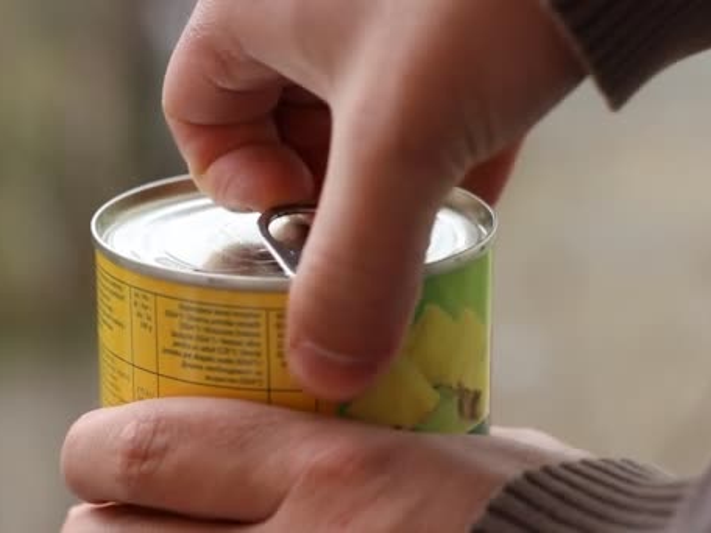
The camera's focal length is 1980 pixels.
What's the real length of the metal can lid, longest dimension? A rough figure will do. 85 mm
